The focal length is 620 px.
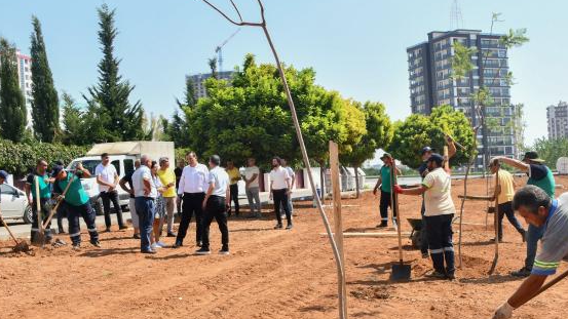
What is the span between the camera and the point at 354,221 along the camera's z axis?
17766 mm

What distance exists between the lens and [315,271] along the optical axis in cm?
954

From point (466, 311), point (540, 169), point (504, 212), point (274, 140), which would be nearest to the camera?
point (466, 311)

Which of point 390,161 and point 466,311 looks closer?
point 466,311

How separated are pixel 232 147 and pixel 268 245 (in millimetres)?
7399

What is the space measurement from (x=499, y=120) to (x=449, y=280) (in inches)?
391

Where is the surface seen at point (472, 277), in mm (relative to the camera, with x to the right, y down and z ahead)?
(2664, 1664, 8578)

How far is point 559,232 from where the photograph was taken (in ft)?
12.6

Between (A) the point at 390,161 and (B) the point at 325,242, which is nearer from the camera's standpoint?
(A) the point at 390,161

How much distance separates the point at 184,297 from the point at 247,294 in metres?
0.79

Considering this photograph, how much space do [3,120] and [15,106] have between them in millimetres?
1092

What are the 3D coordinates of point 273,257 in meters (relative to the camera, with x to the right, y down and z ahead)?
(-0.18, 1.74, 10.95)

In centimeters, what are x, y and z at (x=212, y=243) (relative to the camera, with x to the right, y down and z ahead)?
(-150, 177, 1305)

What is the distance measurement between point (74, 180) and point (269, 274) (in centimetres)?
486

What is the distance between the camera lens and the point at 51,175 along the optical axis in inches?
542

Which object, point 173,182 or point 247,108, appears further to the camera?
point 247,108

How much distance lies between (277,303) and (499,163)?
436 centimetres

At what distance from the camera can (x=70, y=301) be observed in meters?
7.86

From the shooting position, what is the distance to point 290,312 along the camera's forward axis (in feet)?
23.1

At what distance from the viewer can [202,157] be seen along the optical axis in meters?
21.0

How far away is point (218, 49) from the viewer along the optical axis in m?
3.71

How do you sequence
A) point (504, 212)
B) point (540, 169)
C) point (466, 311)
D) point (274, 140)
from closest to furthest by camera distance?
1. point (466, 311)
2. point (540, 169)
3. point (504, 212)
4. point (274, 140)

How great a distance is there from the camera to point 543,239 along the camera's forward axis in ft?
12.9
